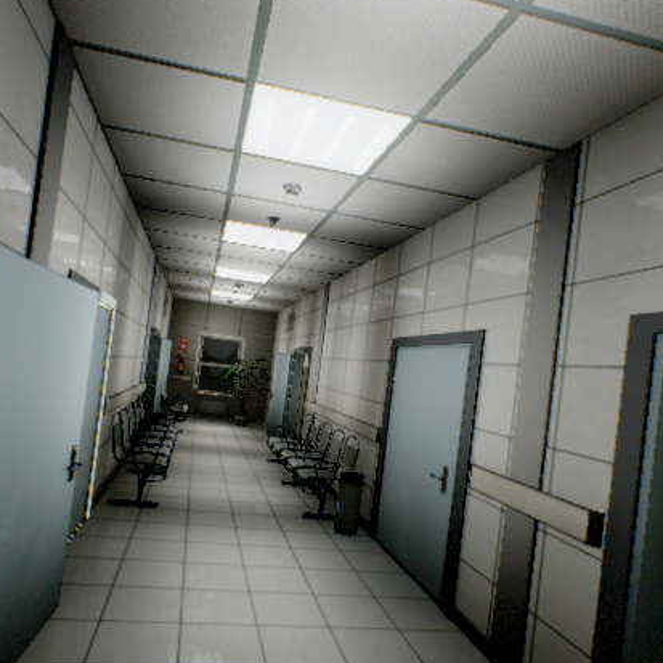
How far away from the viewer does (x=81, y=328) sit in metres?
2.94

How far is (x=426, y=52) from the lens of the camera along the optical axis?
2.56 meters

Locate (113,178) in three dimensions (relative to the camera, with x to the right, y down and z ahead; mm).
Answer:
(-1887, -1300, 4359)

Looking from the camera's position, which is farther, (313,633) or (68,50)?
(313,633)

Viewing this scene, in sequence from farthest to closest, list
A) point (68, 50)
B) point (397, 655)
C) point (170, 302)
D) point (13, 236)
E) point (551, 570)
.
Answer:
point (170, 302) → point (397, 655) → point (551, 570) → point (68, 50) → point (13, 236)

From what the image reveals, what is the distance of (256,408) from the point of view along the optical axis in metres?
14.7

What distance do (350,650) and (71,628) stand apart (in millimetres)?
1722

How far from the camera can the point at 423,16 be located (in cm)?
233

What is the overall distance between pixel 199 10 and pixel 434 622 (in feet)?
13.4

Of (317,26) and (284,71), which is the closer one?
(317,26)

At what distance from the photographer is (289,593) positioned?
384 centimetres

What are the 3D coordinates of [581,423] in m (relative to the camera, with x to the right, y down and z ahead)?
(1.36, 0.51, 2.91)

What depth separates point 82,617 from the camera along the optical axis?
3.03 metres

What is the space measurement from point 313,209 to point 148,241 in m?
3.26

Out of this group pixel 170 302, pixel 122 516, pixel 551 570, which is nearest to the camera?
pixel 551 570

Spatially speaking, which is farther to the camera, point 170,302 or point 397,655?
point 170,302

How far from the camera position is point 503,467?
3522 millimetres

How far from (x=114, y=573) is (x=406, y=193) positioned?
12.6ft

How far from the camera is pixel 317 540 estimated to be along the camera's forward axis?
518cm

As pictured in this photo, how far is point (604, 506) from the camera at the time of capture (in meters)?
2.67

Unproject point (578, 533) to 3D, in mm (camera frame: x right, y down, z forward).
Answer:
(1281, 1065, 2735)

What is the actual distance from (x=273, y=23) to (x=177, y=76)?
80 cm

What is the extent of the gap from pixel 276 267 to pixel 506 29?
6.04 meters
